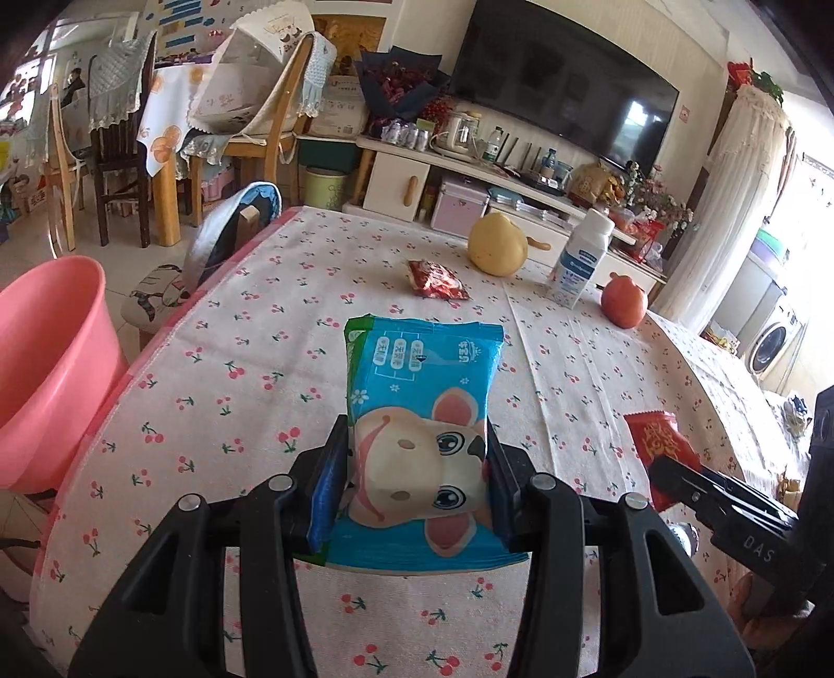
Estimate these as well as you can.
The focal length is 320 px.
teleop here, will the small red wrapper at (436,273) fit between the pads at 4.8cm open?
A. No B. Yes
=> B. Yes
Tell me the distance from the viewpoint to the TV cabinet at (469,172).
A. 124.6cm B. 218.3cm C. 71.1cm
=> A. 124.6cm
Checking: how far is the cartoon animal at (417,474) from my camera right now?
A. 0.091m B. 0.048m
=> A. 0.091m
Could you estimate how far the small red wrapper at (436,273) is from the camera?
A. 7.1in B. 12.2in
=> B. 12.2in
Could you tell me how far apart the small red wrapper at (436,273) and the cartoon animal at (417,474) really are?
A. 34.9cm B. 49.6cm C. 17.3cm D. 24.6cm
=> D. 24.6cm
